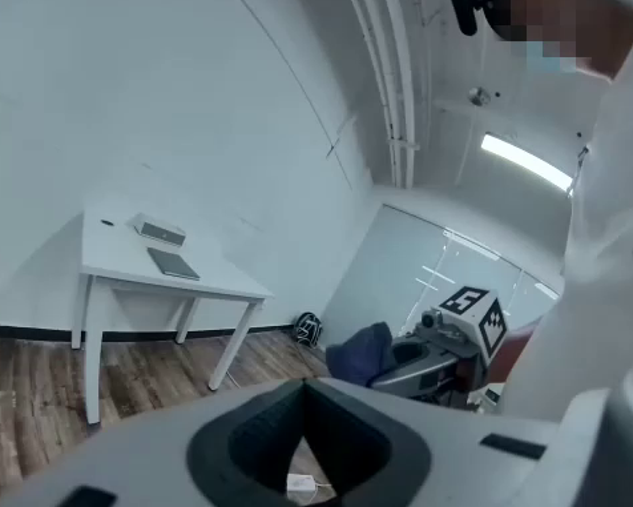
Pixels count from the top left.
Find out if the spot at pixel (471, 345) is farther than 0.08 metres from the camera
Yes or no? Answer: yes
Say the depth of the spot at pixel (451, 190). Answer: 247.4 centimetres or so.
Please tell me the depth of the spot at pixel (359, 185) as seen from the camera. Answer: 254.0 centimetres.
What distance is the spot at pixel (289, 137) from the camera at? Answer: Looks like 134.8 centimetres.
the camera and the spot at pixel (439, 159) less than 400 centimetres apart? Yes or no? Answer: yes
